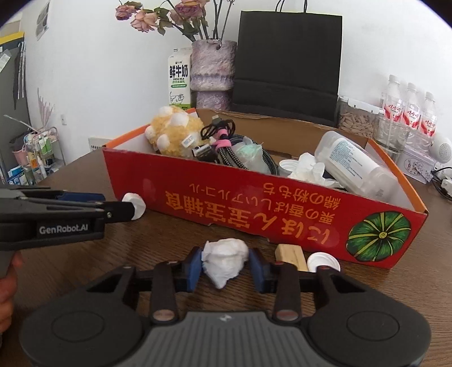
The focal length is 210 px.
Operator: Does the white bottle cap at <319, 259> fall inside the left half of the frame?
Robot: no
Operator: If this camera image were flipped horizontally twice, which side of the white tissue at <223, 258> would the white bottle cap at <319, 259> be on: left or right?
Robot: right
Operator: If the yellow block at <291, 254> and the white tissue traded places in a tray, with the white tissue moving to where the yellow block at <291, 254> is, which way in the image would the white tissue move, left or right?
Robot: right
